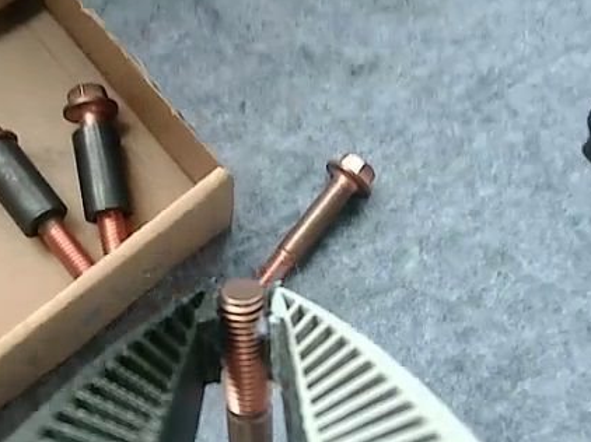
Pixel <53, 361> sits 0.216 metres from the camera.
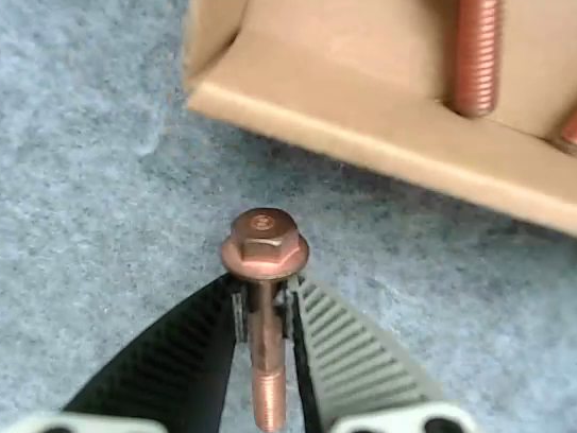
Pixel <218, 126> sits 0.125 metres from the camera.
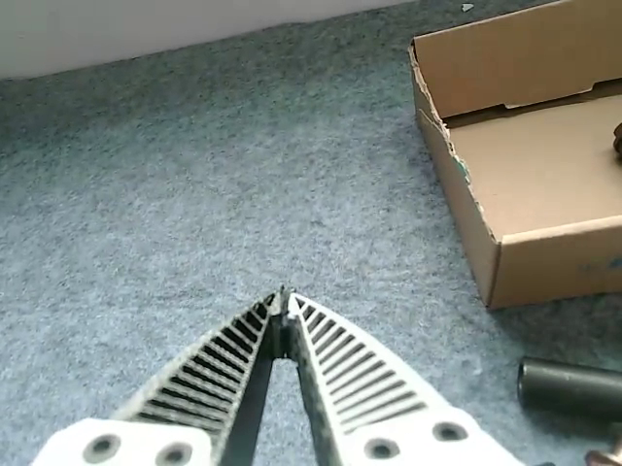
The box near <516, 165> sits 0.245 metres from the camera.
